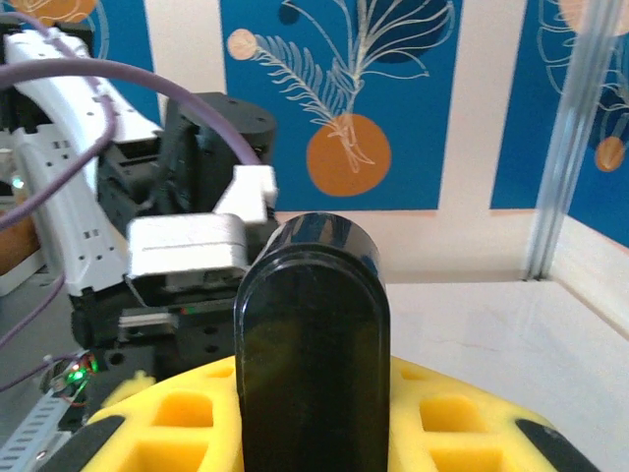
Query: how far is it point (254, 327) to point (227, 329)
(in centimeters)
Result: 12.5 centimeters
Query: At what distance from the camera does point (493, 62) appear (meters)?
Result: 0.690 meters
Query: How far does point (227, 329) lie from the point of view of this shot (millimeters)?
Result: 186 millimeters
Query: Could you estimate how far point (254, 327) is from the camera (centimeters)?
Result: 6.8 centimeters
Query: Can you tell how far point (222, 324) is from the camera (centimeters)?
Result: 18.6 centimeters
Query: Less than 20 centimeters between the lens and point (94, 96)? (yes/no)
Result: no
